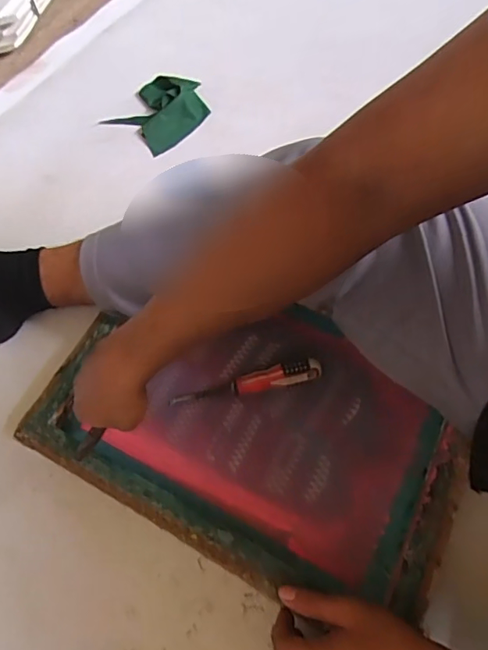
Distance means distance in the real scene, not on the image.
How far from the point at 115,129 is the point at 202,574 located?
27.56 inches

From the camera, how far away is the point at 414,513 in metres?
0.52

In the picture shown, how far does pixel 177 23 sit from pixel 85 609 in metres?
1.14

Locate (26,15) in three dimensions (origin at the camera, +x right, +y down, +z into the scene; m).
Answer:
(-0.455, -0.644, 0.995)

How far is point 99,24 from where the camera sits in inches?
39.89

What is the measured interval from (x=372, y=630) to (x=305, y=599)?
0.06m

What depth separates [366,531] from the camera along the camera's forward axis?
21.38 inches

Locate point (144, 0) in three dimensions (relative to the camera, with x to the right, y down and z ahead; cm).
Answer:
(-21.3, -68.7, 103.7)

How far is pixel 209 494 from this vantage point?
0.56 meters

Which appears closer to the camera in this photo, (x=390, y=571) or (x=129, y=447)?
(x=390, y=571)

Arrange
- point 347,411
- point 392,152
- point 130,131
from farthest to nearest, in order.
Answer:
1. point 130,131
2. point 347,411
3. point 392,152

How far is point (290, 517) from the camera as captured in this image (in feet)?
1.80

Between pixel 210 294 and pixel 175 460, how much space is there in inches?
10.39

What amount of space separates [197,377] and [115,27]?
2.639ft

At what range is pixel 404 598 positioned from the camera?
1.557 ft

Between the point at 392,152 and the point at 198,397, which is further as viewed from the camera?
the point at 198,397

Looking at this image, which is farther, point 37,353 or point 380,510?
point 37,353

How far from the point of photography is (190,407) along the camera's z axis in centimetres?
60.9

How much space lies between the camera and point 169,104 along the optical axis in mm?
836

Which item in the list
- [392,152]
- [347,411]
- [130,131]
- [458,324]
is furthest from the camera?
[130,131]

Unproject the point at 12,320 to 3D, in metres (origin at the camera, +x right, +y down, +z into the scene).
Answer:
(-0.310, -0.006, 0.645)

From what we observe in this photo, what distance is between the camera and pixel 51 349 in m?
0.64

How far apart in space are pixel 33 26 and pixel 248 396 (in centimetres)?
95.0
